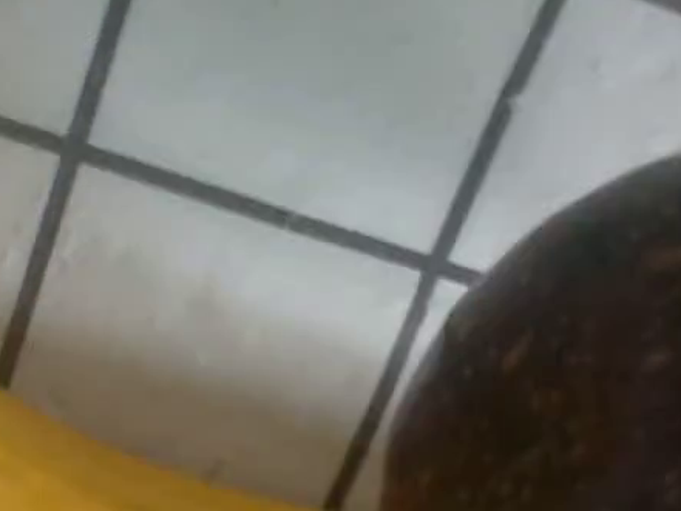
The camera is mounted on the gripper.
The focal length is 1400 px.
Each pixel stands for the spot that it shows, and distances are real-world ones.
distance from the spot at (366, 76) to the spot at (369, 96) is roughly 0.003 m
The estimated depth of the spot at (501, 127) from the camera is 0.182 m.
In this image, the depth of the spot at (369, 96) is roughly 0.178 m.
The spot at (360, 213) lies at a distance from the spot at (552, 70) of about 0.030 m.
